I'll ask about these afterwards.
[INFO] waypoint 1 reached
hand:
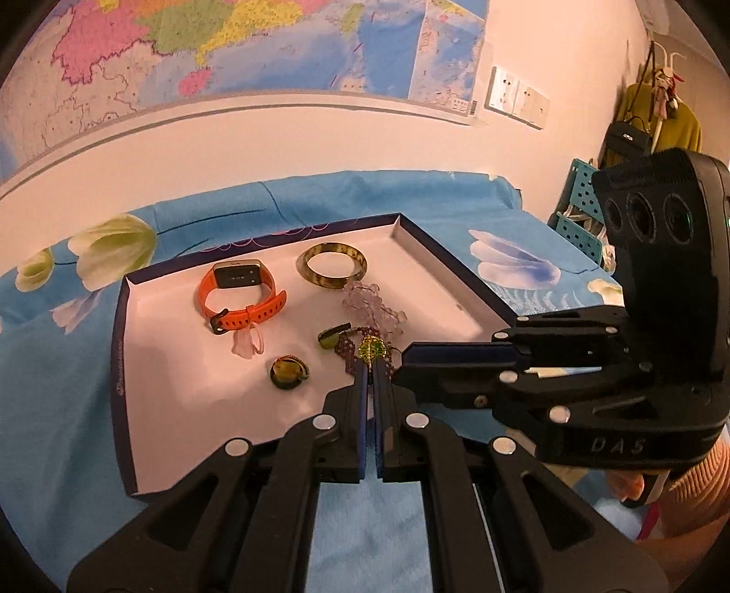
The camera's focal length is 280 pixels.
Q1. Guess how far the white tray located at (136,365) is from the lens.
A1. 151 mm

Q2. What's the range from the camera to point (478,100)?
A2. 374 mm

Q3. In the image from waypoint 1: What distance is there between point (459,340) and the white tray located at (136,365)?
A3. 260 mm

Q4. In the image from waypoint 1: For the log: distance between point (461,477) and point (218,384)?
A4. 164 mm

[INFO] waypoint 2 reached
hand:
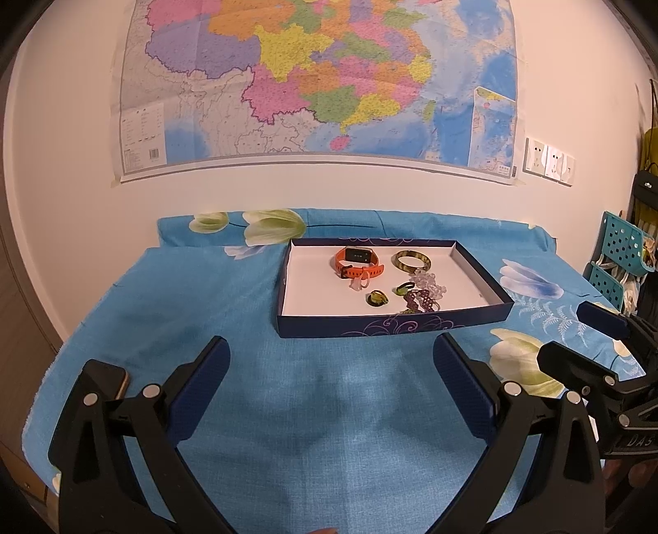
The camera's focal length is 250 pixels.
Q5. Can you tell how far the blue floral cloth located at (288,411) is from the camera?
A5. 185 mm

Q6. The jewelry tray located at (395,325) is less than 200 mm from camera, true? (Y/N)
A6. N

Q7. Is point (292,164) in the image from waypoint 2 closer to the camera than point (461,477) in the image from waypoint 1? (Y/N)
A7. N

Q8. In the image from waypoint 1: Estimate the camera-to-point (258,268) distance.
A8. 222 mm

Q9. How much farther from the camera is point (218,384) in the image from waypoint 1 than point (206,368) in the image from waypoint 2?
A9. 79 mm

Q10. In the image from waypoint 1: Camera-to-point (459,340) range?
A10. 226 mm

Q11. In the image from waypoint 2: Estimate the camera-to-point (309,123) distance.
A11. 408 mm

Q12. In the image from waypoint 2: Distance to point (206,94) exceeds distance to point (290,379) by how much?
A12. 143 mm

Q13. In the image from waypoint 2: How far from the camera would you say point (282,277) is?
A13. 310 mm

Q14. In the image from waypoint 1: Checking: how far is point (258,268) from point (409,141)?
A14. 303 mm

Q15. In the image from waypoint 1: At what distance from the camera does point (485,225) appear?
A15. 405 mm

